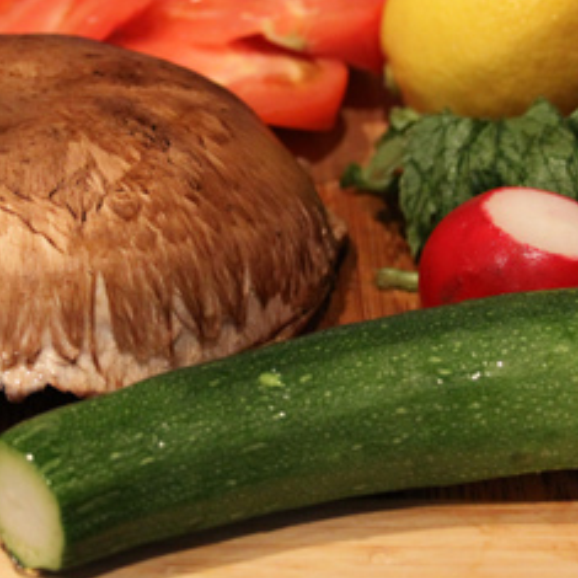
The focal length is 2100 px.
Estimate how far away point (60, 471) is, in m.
0.433
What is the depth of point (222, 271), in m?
0.487
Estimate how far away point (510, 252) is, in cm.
49.6
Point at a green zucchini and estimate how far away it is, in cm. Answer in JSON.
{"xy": [451, 414], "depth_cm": 45.4}
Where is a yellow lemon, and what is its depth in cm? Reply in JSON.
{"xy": [512, 13], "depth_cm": 54.7}
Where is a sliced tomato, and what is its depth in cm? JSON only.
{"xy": [279, 3], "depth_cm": 60.0}
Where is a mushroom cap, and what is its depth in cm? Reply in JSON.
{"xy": [25, 222], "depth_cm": 47.2}
